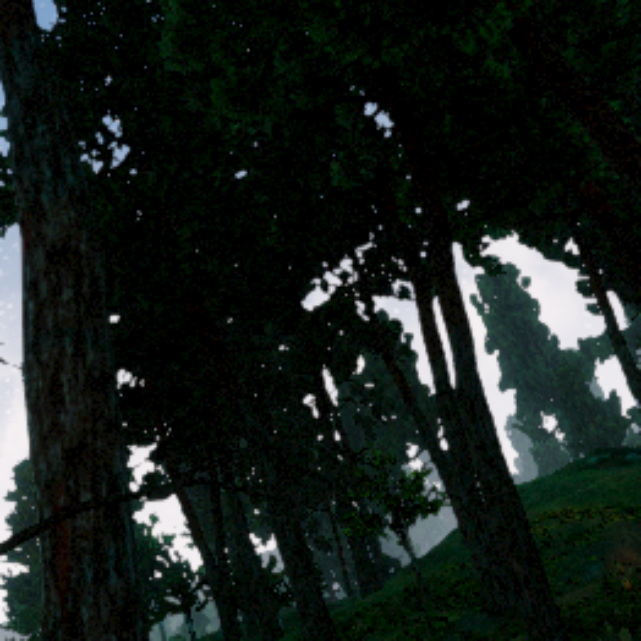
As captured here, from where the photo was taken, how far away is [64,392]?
8717 millimetres

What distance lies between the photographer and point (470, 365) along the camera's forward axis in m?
14.7

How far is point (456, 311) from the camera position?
14913 mm

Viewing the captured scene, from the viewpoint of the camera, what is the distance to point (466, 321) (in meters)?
14.9

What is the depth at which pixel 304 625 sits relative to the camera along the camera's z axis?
30.4 meters

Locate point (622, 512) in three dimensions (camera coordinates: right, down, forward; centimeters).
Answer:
(1224, 786, 3517)

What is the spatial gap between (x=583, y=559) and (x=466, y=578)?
6.23 m

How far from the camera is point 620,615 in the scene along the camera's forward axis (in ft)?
57.0

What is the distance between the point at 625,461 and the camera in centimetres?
5129

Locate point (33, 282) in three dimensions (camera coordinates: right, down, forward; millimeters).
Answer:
(-3569, -473, 9256)

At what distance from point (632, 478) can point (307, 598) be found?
18.8 meters

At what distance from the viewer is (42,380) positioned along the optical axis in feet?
28.9

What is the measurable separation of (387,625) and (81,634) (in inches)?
696

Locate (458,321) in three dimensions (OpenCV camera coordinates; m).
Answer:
(2.43, -0.02, 14.86)

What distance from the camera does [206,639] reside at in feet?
209
